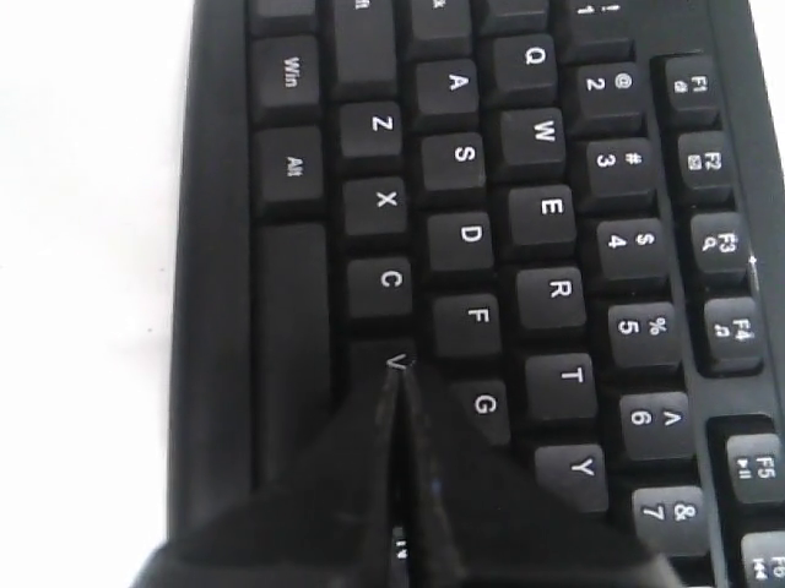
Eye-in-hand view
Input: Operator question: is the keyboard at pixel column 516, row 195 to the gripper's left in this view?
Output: No.
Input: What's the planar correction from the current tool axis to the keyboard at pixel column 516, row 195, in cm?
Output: Right 2.7 centimeters; up 4.2 centimeters.
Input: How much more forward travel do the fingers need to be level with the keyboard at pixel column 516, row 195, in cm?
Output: 3.4 centimeters.
